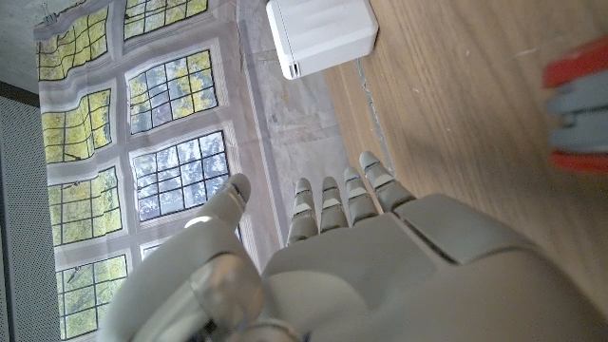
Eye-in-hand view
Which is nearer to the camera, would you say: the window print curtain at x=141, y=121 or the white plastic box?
the white plastic box
